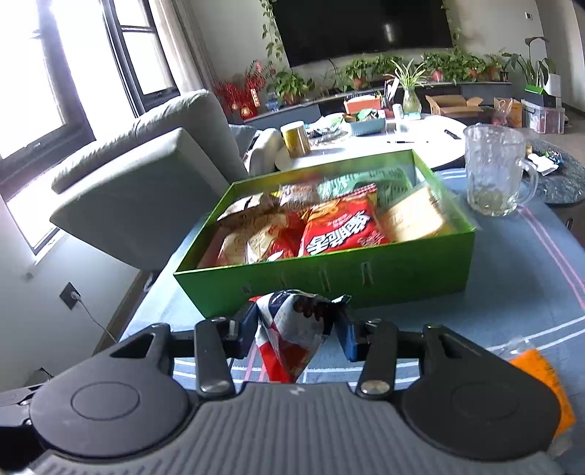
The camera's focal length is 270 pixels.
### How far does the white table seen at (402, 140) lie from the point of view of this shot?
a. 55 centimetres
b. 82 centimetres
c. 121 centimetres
b

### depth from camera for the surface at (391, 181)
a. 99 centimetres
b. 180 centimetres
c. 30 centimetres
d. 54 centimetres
c

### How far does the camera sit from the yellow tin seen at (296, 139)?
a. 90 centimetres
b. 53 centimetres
a

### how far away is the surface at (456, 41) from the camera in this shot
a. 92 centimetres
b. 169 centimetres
b

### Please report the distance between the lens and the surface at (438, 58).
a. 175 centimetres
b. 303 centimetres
a

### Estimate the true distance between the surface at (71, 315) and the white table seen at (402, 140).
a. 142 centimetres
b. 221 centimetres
a

